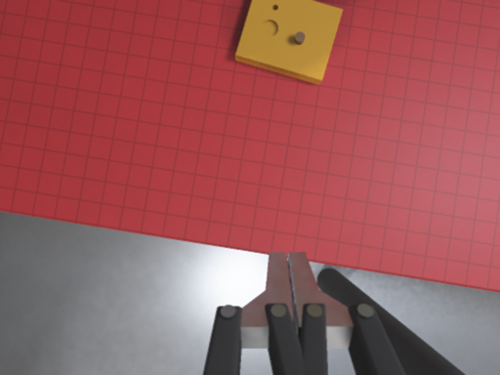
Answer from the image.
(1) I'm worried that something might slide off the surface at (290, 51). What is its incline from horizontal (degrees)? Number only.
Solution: 0
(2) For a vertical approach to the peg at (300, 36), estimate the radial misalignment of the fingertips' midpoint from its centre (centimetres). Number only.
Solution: 17.1
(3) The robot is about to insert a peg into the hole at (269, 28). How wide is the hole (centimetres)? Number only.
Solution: 1.6
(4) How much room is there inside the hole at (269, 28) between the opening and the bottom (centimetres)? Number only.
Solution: 0.3
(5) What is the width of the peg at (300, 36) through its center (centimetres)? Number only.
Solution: 0.9
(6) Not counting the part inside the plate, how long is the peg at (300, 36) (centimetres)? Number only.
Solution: 0.7
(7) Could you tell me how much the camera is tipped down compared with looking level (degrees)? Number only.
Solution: 88
